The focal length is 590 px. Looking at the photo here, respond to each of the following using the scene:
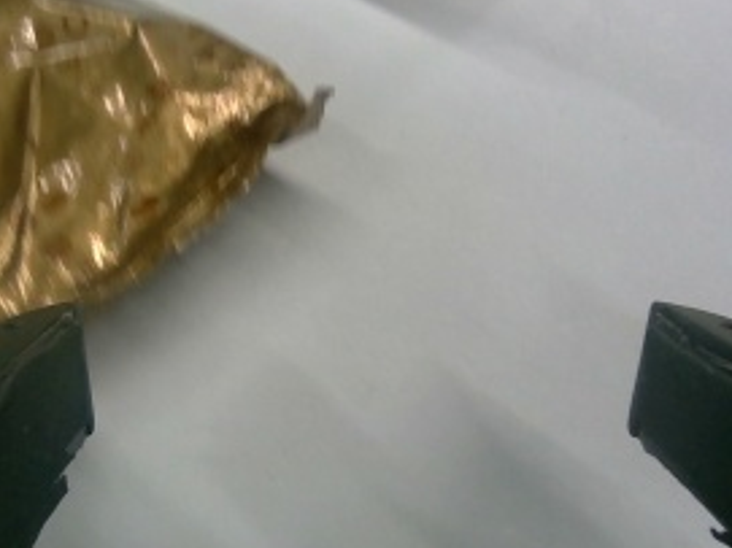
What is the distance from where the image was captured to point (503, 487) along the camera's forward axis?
123 mm

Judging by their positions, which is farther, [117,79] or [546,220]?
[546,220]

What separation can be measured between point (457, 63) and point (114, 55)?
101 millimetres

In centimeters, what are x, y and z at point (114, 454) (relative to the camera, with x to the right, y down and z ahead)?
(-5.2, 3.8, 11.7)

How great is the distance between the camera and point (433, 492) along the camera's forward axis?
0.396ft

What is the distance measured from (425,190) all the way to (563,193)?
0.120ft

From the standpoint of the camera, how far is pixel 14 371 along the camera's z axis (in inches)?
2.57

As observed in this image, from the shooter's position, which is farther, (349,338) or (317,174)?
(317,174)

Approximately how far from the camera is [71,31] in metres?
0.120

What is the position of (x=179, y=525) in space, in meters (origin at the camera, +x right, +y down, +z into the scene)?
(-0.037, 0.050, 0.112)

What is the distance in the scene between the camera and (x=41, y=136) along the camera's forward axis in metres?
0.113

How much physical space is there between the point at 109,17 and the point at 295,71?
6.0cm

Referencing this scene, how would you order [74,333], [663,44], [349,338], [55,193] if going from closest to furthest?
[74,333], [55,193], [349,338], [663,44]

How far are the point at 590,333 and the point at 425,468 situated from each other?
0.169ft

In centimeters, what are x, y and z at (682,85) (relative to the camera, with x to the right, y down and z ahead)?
(9.3, -5.6, 18.4)

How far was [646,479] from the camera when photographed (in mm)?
128

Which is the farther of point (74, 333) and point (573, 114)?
point (573, 114)

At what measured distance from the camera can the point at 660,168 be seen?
6.61 inches

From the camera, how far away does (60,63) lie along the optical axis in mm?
118

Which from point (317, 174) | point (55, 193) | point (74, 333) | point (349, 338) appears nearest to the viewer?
point (74, 333)

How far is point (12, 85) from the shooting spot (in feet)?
0.380

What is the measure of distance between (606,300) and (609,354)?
14 millimetres

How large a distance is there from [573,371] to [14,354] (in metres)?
0.114
